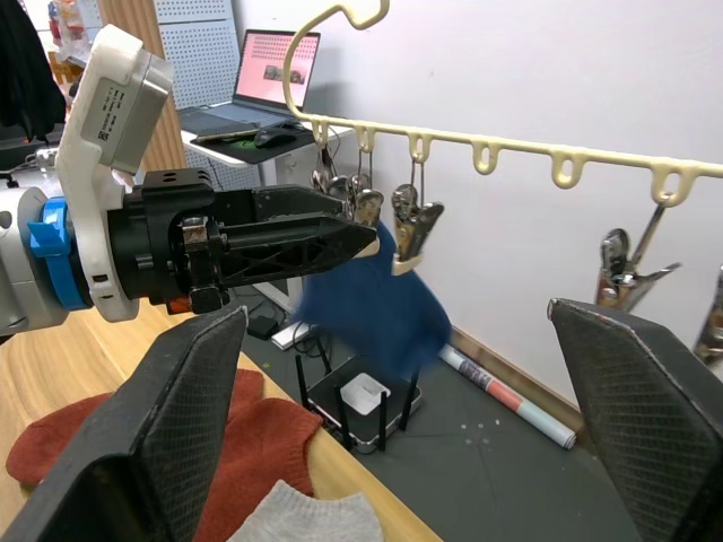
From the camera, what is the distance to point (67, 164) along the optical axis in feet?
0.50

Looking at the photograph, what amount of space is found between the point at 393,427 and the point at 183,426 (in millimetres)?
1030

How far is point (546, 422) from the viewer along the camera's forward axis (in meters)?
1.07

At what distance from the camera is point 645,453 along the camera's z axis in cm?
7.1

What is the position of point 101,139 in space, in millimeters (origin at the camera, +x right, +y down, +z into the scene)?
(-93, -45, 155)

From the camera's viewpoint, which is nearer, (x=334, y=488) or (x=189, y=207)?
(x=189, y=207)

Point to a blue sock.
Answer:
[373,305]

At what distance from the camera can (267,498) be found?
0.31 meters

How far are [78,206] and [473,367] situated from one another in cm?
112.2

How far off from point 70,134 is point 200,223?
5.3cm

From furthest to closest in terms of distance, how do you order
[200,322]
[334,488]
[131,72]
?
[334,488]
[131,72]
[200,322]

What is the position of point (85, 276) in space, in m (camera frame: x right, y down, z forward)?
(-0.109, 0.004, 0.172)

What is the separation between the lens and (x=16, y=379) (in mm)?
414

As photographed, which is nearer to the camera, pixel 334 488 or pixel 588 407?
pixel 588 407

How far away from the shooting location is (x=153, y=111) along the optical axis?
15.8cm

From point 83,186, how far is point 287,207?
0.09 metres

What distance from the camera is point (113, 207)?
17.4cm

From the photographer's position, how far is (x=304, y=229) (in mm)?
189
